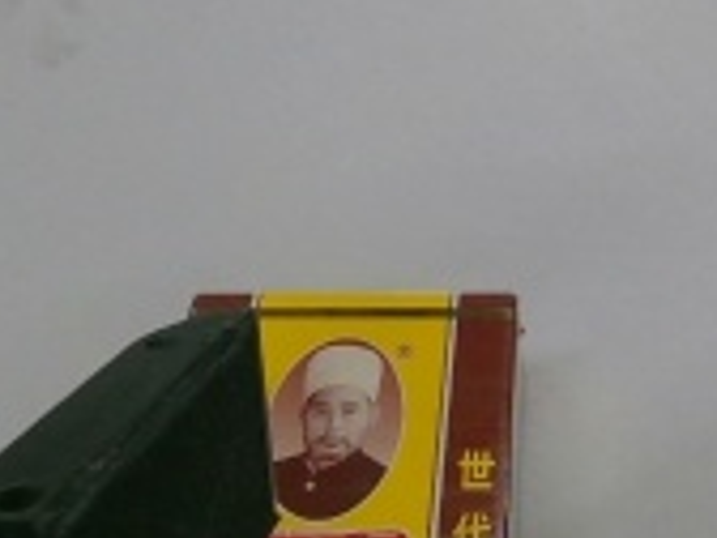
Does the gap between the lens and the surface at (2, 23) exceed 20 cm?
Yep
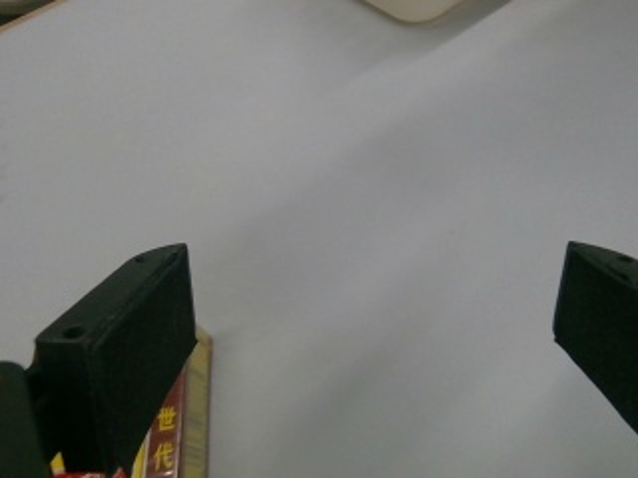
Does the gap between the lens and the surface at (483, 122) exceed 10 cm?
Yep
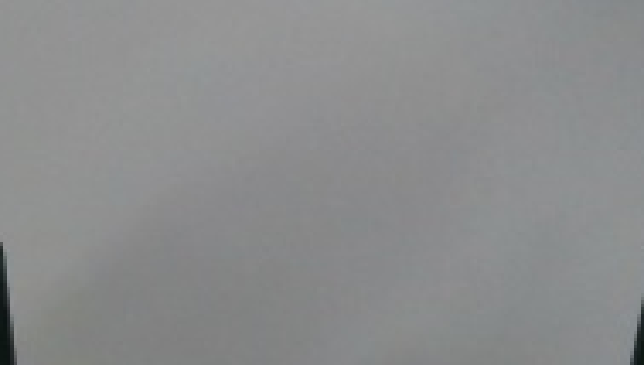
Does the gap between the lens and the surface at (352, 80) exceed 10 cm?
Yep
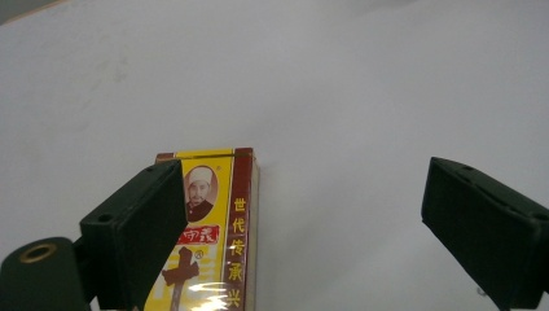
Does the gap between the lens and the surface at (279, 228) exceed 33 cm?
Nope
